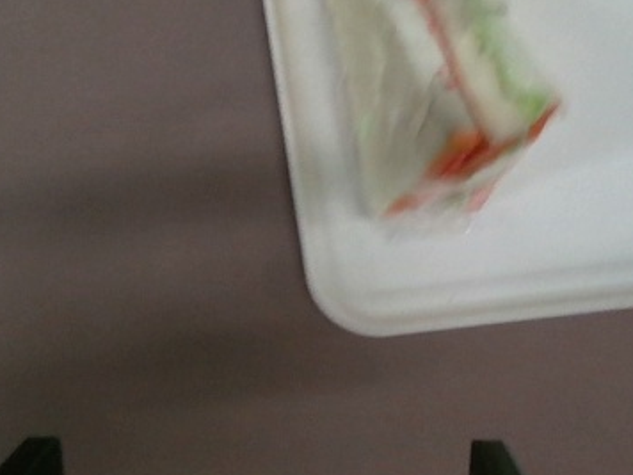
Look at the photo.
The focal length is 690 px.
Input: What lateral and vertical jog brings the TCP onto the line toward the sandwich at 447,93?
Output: Shift it 57 millimetres to the right and 85 millimetres up.
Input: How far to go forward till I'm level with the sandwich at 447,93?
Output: 100 millimetres ahead.
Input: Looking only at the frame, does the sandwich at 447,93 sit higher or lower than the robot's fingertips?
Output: The sandwich at 447,93 is higher in the frame.
